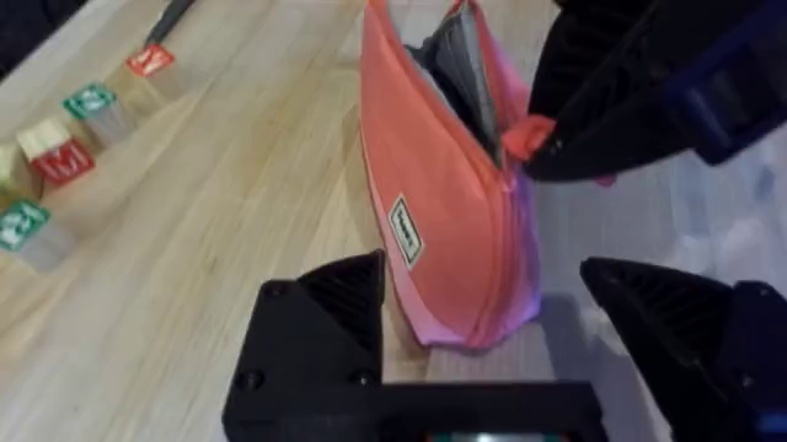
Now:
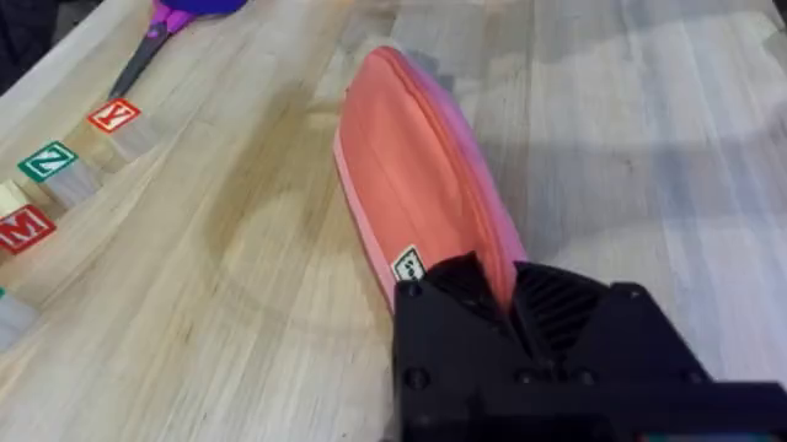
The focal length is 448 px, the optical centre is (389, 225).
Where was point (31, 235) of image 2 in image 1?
[73, 169]
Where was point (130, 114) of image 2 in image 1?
[165, 61]
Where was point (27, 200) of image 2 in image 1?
[70, 136]
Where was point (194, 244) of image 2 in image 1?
[221, 185]
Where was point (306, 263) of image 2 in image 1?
[324, 207]
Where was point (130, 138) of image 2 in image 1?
[164, 83]
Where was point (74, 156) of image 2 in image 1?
[112, 97]
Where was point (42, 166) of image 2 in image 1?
[84, 105]
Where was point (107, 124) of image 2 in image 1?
[144, 69]
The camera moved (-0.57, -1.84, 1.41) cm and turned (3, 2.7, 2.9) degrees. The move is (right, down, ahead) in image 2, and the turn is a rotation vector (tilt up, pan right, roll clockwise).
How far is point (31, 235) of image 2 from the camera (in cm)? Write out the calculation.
Same point in image 1: (73, 169)
Lens distortion: small
Corrected for the turn = (73, 169) rotated by (-3, -2.7, -2.9) degrees = (40, 208)
Parallax in y = 208 - 235 = -27 px
Pixels from centre = 208 - 225 = -17 px
Depth = (focal length * move down - pixels from centre * move ahead) / parallax = (448 * (-1.84) - (-17) * 1.41) / (-27) = (-824.32 - (-23.97)) / (-27) = -800.35 / (-27) = 29.6 cm
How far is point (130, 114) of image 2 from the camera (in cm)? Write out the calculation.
Same point in image 1: (165, 61)
Lens distortion: small
Corrected for the turn = (165, 61) rotated by (-3, -2.7, -2.9) degrees = (135, 95)
Parallax in y = 95 - 114 = -19 px
Pixels from centre = 95 - 225 = -130 px
Depth = (focal length * move down - pixels from centre * move ahead) / parallax = (448 * (-1.84) - (-130) * 1.41) / (-19) = (-824.32 - (-183.3)) / (-19) = -641.02 / (-19) = 33.7 cm
